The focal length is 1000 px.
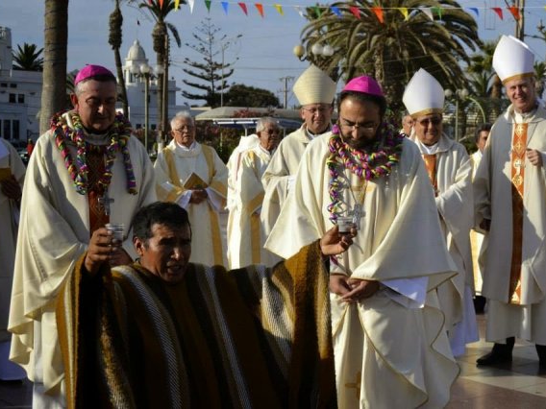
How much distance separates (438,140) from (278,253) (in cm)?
274

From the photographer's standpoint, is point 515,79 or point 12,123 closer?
point 515,79

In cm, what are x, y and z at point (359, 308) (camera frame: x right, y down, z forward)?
(44, 53, 506)

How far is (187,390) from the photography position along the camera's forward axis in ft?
11.6

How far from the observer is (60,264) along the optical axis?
5.19 meters

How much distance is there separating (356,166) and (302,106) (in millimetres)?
3207

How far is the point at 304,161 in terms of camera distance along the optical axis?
209 inches

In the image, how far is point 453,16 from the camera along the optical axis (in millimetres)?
29897

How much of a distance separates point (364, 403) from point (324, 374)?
4.69 ft

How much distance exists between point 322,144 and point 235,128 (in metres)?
41.2

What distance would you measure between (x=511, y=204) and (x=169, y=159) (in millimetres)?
3684

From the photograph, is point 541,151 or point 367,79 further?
point 541,151

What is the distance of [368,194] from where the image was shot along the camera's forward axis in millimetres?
5069

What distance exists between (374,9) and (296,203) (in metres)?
11.8

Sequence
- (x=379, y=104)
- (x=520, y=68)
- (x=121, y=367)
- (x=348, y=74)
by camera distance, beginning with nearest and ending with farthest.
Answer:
1. (x=121, y=367)
2. (x=379, y=104)
3. (x=520, y=68)
4. (x=348, y=74)

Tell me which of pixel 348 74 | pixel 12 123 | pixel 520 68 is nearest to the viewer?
pixel 520 68

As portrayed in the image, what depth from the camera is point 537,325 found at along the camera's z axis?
24.3 ft

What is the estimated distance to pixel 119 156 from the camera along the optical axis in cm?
546

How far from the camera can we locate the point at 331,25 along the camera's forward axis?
106ft

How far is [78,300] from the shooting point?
11.1 feet

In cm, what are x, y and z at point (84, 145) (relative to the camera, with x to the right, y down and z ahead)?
(-100, -31, 532)

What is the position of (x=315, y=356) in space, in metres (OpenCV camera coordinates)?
(0.16, 0.57, 3.74)

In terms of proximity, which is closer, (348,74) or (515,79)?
(515,79)
